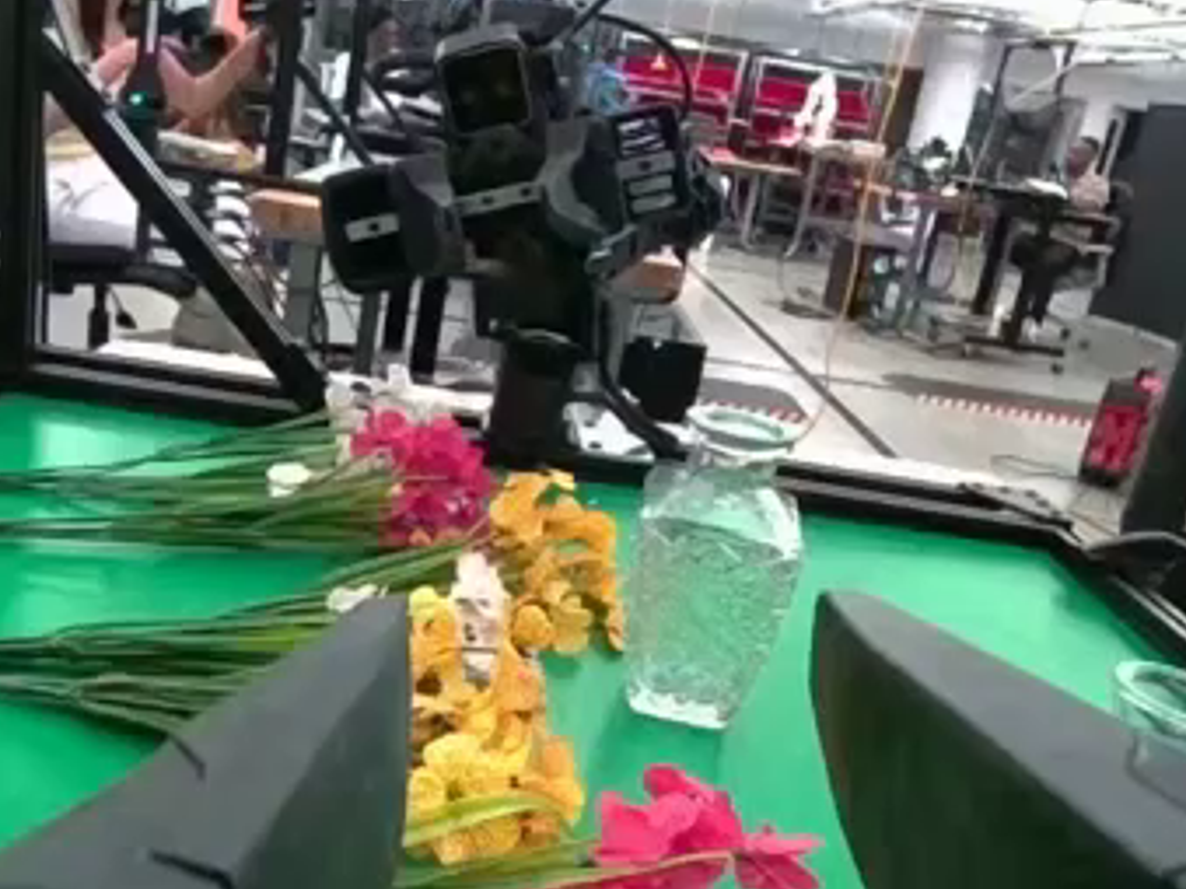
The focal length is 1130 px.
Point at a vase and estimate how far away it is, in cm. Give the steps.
Pixel: (718, 572)
Opposite edges: (683, 722), (746, 406)
Size in pixels = √((746 - 683)² + (722 - 406)²) = 322 px
True size ≈ 13.8 cm
Depth = focal length · true size / size in pixels = 1130 · 13.8 / 322 = 48.4 cm
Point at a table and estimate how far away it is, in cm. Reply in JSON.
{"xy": [71, 652], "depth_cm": 44.6}
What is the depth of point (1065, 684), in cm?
58.8
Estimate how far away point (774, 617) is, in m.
0.46
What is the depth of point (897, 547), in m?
0.75
